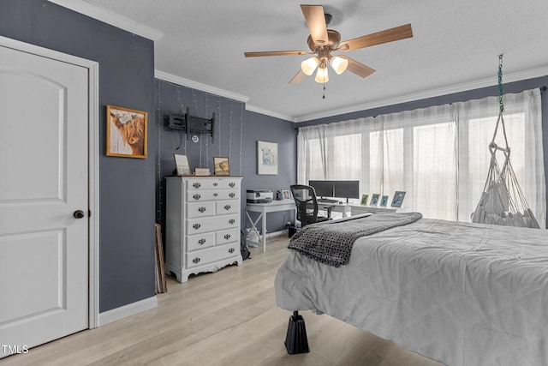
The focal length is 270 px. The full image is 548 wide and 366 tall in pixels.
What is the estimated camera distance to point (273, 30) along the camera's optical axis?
7.67 ft

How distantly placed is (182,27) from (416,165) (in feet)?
11.9

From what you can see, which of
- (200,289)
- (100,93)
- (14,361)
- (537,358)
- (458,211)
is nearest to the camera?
(537,358)

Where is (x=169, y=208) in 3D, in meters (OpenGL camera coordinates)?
(-1.28, -0.32, -3.29)

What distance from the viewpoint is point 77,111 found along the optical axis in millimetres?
2014

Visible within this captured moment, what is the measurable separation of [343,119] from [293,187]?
1713 millimetres

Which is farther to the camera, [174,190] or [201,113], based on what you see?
[201,113]

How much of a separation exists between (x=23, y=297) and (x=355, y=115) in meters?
4.83

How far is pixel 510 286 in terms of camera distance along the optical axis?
1.09m

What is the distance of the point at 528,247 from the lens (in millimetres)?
1439

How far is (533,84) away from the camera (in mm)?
3191

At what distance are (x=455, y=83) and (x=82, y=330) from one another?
488cm

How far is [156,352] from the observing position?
1791 mm

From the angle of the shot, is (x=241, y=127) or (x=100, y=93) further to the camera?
(x=241, y=127)

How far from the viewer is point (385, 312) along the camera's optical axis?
1385 mm

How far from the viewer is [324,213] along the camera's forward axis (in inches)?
201

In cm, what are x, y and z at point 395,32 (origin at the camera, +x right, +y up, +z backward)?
(80, 100, -177)

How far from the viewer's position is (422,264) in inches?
51.7

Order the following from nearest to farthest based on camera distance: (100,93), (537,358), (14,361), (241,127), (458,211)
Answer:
(537,358) < (14,361) < (100,93) < (458,211) < (241,127)

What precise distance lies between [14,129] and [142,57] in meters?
1.11

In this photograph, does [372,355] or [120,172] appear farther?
[120,172]

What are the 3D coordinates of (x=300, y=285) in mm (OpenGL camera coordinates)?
(169, -660, -1736)

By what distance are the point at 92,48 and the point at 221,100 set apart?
2.11m
